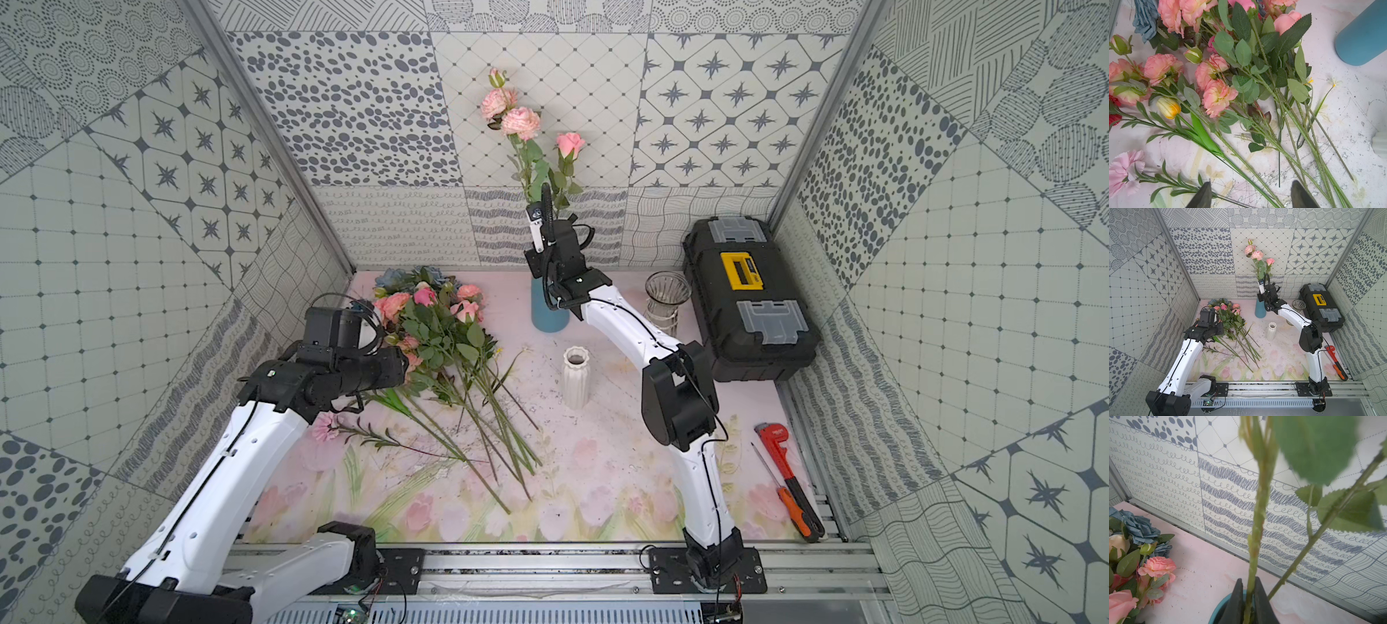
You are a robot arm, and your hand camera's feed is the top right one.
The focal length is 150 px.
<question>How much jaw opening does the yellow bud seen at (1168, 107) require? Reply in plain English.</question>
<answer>The true width of the yellow bud seen at (1168, 107) is 4 centimeters.</answer>
